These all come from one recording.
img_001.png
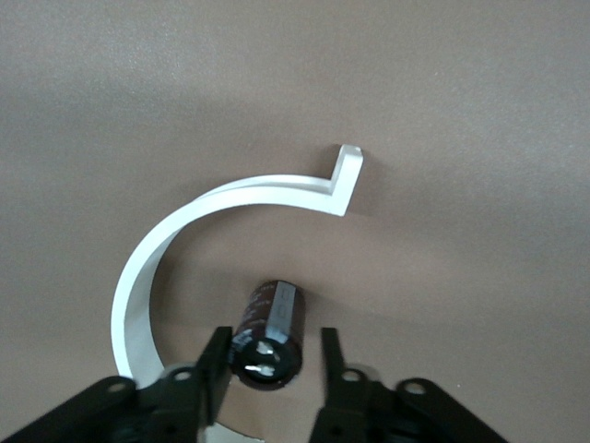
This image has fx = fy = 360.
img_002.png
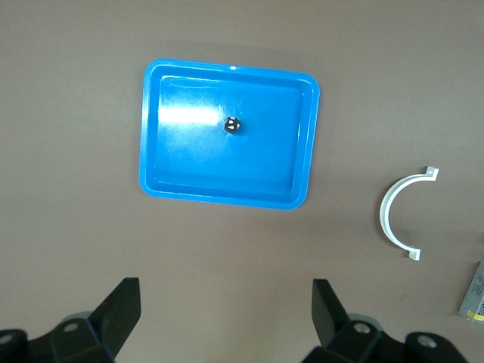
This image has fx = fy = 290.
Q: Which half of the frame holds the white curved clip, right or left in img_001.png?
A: Left
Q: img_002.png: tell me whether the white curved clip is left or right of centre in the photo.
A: Right
